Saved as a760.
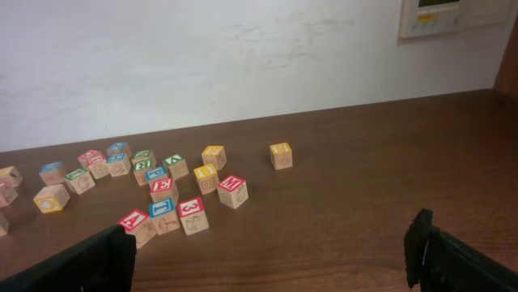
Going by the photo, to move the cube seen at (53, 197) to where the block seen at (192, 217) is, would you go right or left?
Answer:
right
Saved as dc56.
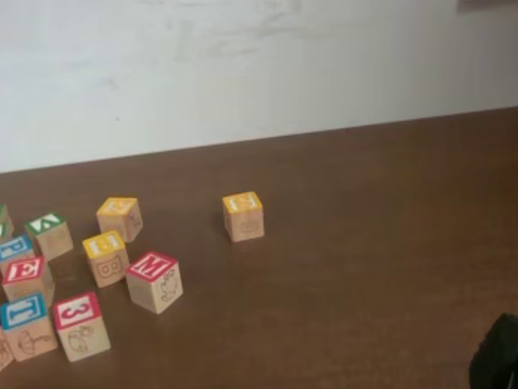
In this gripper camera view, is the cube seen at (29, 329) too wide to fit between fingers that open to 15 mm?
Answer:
yes
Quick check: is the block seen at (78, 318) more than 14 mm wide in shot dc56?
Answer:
yes
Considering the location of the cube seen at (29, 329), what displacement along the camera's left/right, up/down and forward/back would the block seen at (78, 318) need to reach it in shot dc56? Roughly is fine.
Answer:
34 mm to the left; 9 mm down; 1 mm forward
